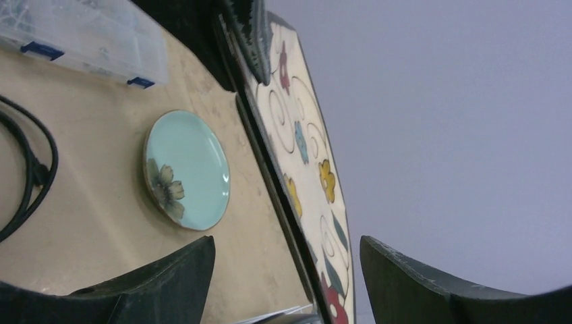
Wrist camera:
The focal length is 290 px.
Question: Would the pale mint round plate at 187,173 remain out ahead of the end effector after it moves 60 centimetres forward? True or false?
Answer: false

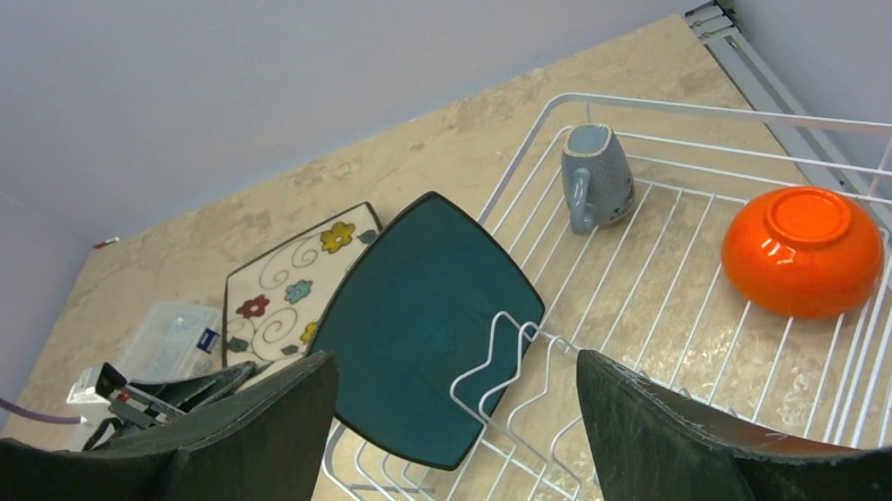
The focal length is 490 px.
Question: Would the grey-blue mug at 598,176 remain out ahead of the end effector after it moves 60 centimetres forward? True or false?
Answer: false

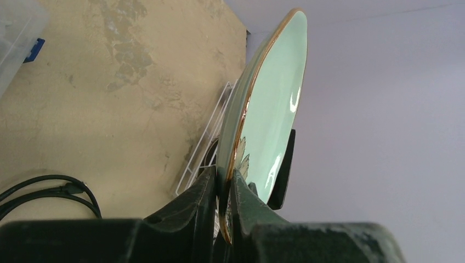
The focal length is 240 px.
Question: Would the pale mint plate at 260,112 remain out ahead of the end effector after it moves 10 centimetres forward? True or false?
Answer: false

